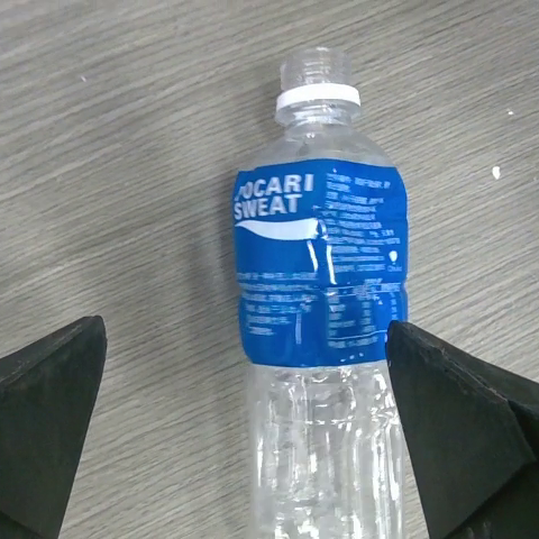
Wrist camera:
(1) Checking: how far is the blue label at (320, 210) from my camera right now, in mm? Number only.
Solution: 154
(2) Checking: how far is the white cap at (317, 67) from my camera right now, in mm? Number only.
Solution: 209
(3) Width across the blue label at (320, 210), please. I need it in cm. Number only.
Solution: 5.9
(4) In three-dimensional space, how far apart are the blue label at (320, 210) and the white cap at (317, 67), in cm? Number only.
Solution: 8.7
